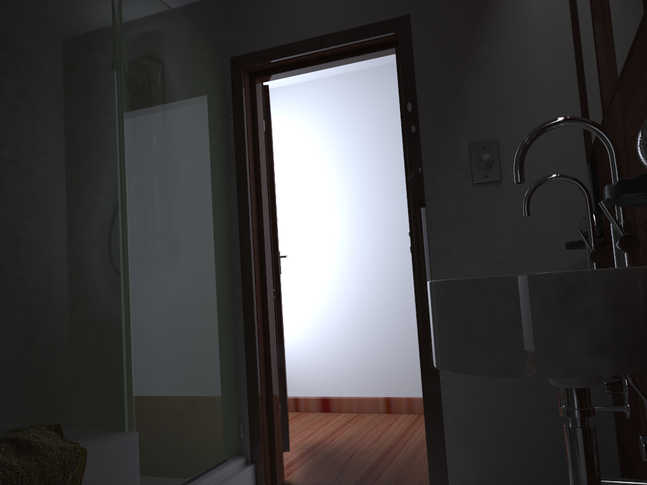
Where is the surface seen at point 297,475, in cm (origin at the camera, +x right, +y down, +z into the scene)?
(-12, 111, 267)

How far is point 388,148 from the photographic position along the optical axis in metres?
3.99

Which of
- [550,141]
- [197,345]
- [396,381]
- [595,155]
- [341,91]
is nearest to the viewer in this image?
[595,155]

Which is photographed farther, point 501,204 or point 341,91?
point 341,91

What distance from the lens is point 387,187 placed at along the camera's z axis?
3982 mm

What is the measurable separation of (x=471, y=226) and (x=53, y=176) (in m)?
1.58

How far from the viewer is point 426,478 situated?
2508mm

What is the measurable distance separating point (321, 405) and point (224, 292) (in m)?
1.86

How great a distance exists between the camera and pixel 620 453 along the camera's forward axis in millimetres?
1916

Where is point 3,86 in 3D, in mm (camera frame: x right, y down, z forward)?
(-1223, -598, 2141)

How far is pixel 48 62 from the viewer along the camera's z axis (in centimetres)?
207

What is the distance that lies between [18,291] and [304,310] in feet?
7.69

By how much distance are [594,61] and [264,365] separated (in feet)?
5.87

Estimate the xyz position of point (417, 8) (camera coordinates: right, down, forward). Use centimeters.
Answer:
(39, -98, 234)

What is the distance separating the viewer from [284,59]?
258 cm

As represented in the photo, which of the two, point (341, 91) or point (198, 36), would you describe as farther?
point (341, 91)

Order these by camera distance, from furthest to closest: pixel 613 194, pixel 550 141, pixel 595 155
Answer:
1. pixel 550 141
2. pixel 595 155
3. pixel 613 194

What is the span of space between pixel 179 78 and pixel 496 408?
5.98ft

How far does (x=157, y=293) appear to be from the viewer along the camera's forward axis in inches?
80.9

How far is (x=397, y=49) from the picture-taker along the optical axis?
244 cm

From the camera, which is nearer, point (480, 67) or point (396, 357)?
point (480, 67)

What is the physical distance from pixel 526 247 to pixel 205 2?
1.90 m

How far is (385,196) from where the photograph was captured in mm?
3982
